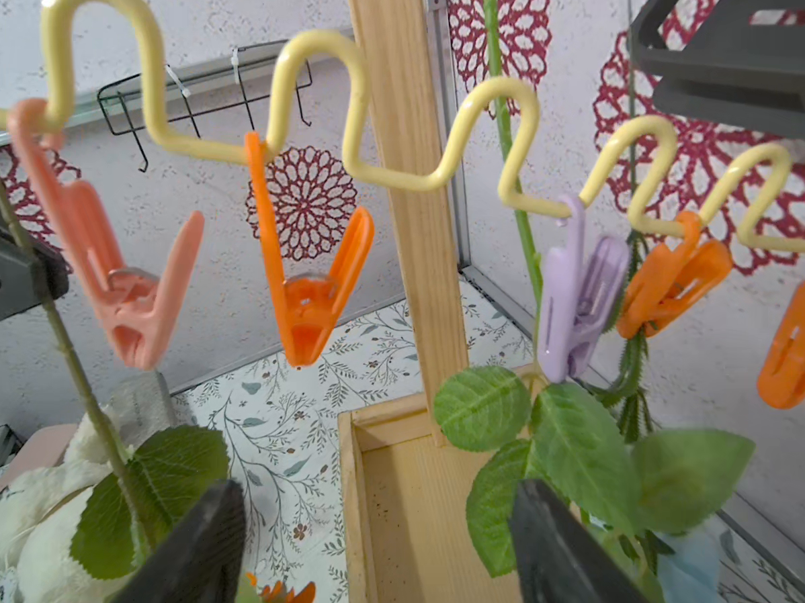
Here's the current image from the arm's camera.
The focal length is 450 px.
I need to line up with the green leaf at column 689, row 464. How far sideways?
120 millimeters to the right.
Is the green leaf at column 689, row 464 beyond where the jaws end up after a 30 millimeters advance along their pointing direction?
Yep.
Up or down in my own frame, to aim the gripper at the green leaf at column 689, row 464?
Down.
